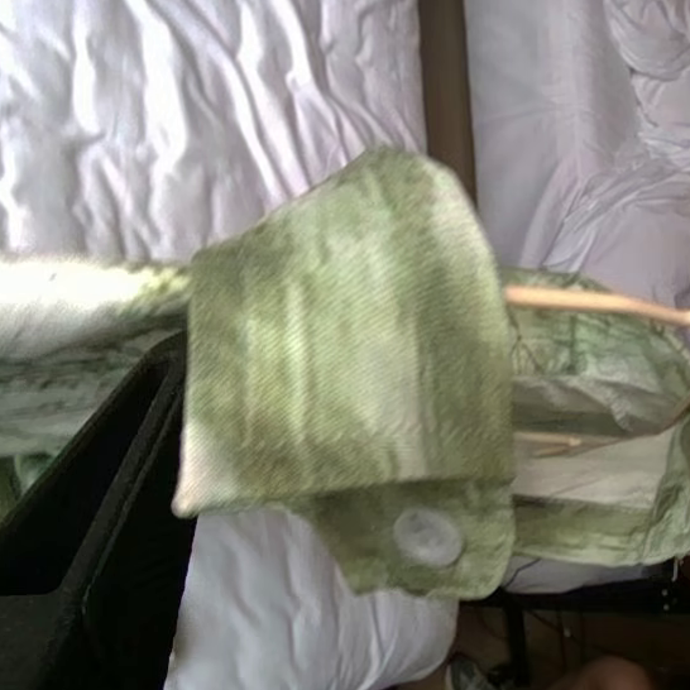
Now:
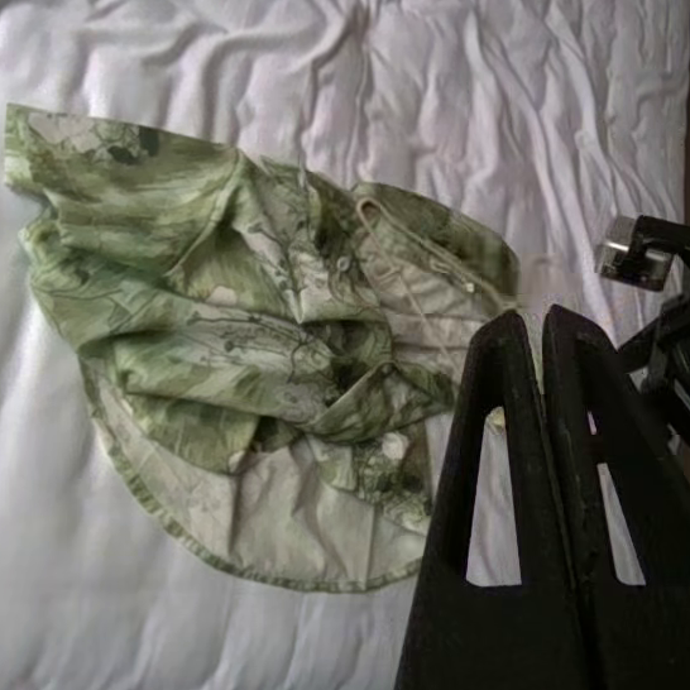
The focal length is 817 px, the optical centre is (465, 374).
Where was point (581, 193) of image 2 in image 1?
[302, 149]
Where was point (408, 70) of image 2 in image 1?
[44, 36]
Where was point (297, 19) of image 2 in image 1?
out of view
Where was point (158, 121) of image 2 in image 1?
out of view
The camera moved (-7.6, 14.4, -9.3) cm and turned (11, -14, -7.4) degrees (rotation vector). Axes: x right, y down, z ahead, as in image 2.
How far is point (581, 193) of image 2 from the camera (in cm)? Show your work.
Same point in image 1: (302, 149)
Lens distortion: small
Without the rotation = (302, 149) rotated by (-11, 14, 7.4) degrees = (525, 308)
Shift in y = 308 − 193 = 115 px
Pixels from centre = 308 − 374 = -66 px
Depth = (focal length × move down − pixels from centre × move ahead) / shift = (817 × 14.4 − (-66) × (-9.3)) / 115 = (11764.8 − 613.8) / 115 = 11151 / 115 = 97.0 cm
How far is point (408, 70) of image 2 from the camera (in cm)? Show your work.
Same point in image 1: (44, 36)
Lens distortion: small
Without the rotation = (44, 36) rotated by (-11, 14, 7.4) degrees = (319, 195)
Shift in y = 195 − 70 = 125 px
Pixels from centre = 195 − 374 = -179 px
Depth = (focal length × move down − pixels from centre × move ahead) / shift = (817 × 14.4 − (-179) × (-9.3)) / 125 = (11764.8 − 1664.7) / 125 = 10100.1 / 125 = 80.8 cm
